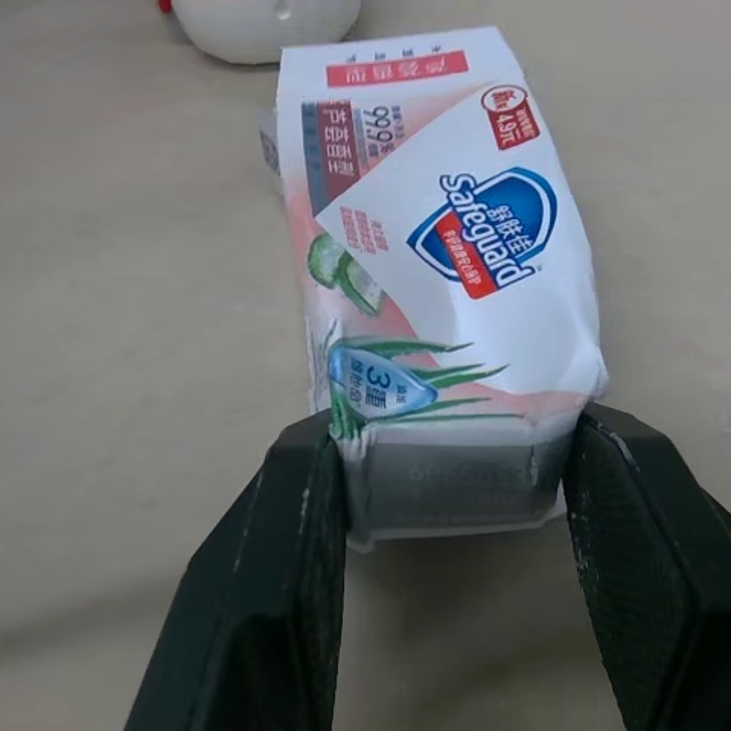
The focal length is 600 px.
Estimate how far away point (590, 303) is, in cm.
9.2
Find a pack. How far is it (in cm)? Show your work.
Pixel: (433, 290)
Opposite edges: (305, 307), (591, 254)
Size in pixels = sqrt((591 - 305)**2 + (307 - 254)**2) = 291 px
True size ~ 4.8 cm
Depth = focal length * true size / size in pixels = 600 * 4.8 / 291 = 9.9 cm
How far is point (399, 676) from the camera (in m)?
0.091
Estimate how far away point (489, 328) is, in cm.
9.1
